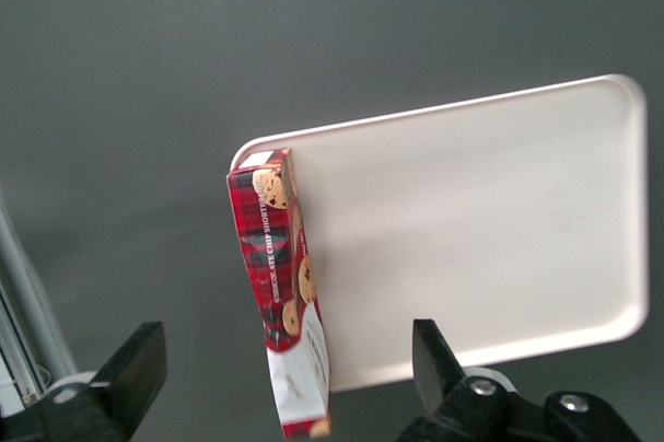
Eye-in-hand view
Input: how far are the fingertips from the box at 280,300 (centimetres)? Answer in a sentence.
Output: The distance from the fingertips to the box at 280,300 is 7.7 cm.
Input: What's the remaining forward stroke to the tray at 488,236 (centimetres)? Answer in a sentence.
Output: The approach depth from the fingertips to the tray at 488,236 is about 18.3 cm.
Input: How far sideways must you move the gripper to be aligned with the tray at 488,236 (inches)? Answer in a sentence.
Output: To line the gripper up with the tray at 488,236, it needs to move 6.1 in right.
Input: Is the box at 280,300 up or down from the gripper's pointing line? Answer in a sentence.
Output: To aim directly at the box at 280,300, the end effector must shift, in its own frame, down.
